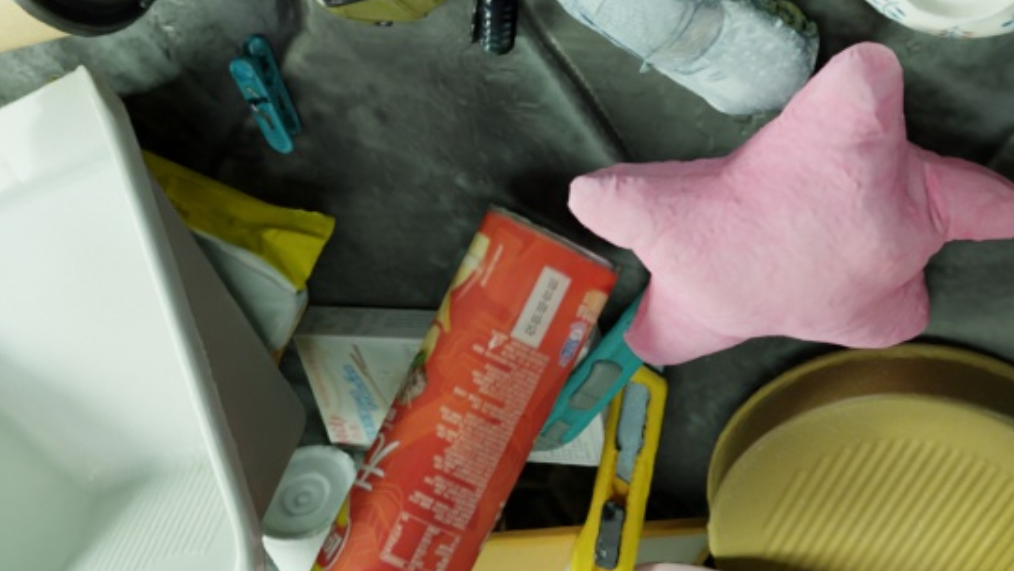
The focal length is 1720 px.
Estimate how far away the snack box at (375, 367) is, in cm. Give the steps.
Opposite edges: (313, 401), (599, 423)
Physical size ≈ 14.8 cm
Size in the image = √((599 - 313)² + (423 - 401)²) = 287 px
Depth = focal length · physical size / size in the image = 1720 · 14.8 / 287 = 88.7 cm
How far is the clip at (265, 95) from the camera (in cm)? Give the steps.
Opposite edges: (243, 43), (292, 152)
Physical size ≈ 5.5 cm
Size in the image = √((292 - 243)² + (152 - 43)²) = 120 px
Depth = focal length · physical size / size in the image = 1720 · 5.5 / 120 = 78.8 cm
